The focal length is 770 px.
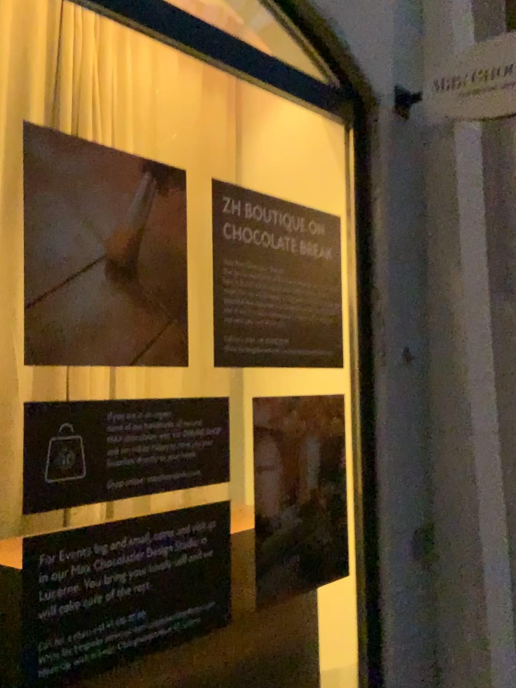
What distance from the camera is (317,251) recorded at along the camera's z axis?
251cm

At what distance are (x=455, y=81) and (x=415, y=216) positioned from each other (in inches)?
19.3

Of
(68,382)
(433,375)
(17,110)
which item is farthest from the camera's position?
(433,375)

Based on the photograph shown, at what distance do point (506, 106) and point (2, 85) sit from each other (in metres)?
1.60

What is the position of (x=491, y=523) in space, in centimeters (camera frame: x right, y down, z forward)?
(89, 68, 293)

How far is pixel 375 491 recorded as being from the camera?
2666 mm

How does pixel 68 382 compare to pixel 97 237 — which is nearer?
pixel 97 237

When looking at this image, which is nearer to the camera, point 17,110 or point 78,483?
point 78,483

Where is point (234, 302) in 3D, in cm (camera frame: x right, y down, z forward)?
(-7, -12, 218)

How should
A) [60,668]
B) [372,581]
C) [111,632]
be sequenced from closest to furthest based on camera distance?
[60,668]
[111,632]
[372,581]

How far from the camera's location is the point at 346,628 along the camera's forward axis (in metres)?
2.76

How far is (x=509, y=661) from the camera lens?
2.95 meters

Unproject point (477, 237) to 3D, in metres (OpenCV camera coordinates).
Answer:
(0.86, -0.42, 3.03)

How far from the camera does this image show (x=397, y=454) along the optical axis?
8.98ft

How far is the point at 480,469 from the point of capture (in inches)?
115

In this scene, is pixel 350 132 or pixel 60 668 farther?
pixel 350 132

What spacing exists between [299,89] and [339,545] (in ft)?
4.87

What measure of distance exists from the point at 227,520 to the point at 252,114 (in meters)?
1.80

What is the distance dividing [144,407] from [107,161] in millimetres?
599

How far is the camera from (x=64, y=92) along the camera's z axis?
2510 mm

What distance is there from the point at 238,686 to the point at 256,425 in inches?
28.8

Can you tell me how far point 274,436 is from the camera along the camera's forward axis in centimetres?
228

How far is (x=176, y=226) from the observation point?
2.01m
